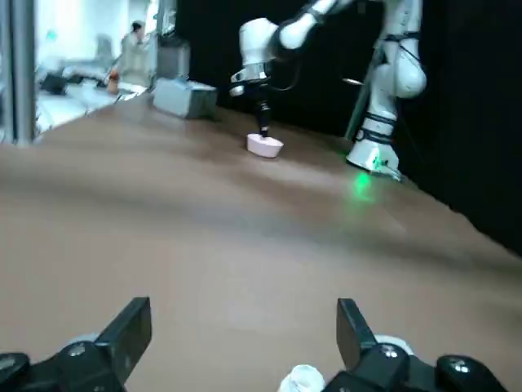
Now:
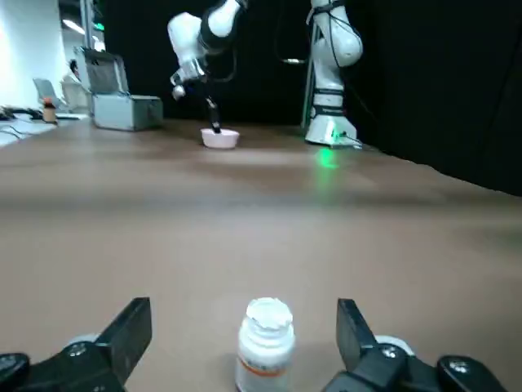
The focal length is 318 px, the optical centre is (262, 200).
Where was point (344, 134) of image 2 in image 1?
[386, 163]
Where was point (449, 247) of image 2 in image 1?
[461, 321]
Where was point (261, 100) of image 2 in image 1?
[311, 106]
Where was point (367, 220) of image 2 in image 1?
[389, 273]
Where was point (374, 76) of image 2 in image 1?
[430, 111]
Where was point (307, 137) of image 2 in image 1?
[348, 157]
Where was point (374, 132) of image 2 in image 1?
[416, 167]
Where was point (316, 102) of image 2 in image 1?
[365, 125]
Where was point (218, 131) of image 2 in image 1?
[264, 137]
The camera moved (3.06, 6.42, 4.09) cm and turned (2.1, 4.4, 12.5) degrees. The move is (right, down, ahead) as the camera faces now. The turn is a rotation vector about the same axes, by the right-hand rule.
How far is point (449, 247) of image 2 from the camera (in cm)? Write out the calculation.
Same point in image 1: (461, 321)
Lens distortion: small
Corrected for the turn = (461, 321) rotated by (-2.1, -4.4, -12.5) degrees = (452, 286)
Disparity in y = 286 - 247 = 39 px
Pixels from centre = 286 - 200 = 86 px
Depth = (focal length × move down - pixels from centre × move ahead) / disparity = (318 × 6.42 - 86 × 4.09) / 39 = (2041.56 - 351.74) / 39 = 1689.82 / 39 = 43.3 cm
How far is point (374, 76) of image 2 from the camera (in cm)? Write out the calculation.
Same point in image 1: (430, 111)
Lens distortion: small
Corrected for the turn = (430, 111) rotated by (-2.1, -4.4, -12.5) degrees = (378, 96)
Disparity in y = 96 - 76 = 20 px
Pixels from centre = 96 - 200 = -104 px
Depth = (focal length × move down - pixels from centre × move ahead) / disparity = (318 × 6.42 - (-104) × 4.09) / 20 = (2041.56 - (-425.36)) / 20 = 2466.92 / 20 = 123.3 cm
